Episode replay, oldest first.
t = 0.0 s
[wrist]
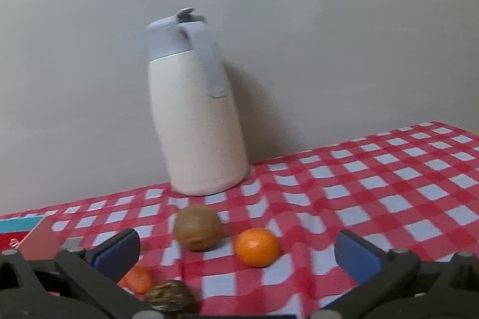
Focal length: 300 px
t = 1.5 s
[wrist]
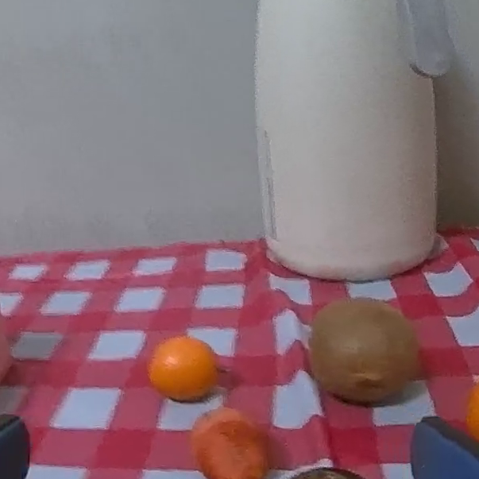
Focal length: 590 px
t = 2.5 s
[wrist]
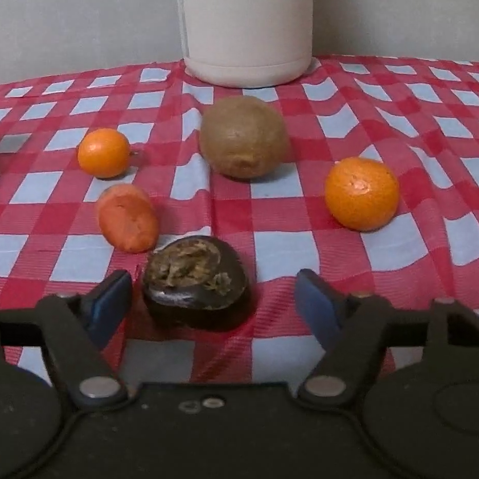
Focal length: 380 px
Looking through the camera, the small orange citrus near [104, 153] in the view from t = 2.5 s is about 8.7 in away.
